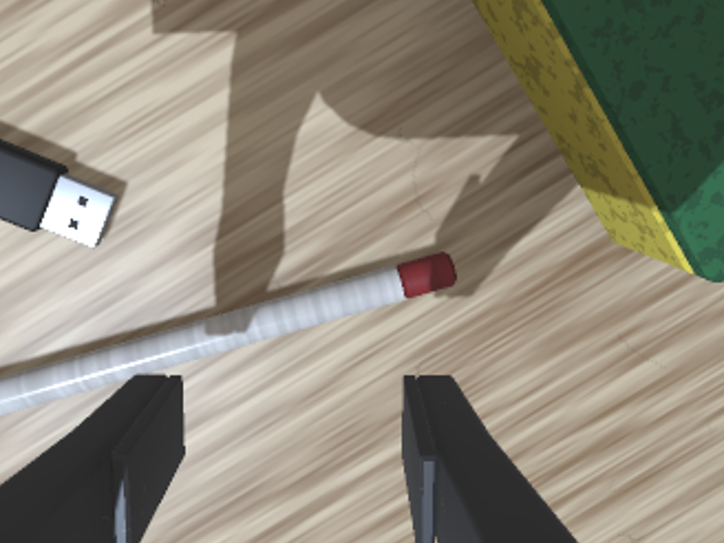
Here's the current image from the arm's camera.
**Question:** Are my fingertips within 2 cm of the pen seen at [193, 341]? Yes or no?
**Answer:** No.

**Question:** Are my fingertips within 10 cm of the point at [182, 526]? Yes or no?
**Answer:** Yes.

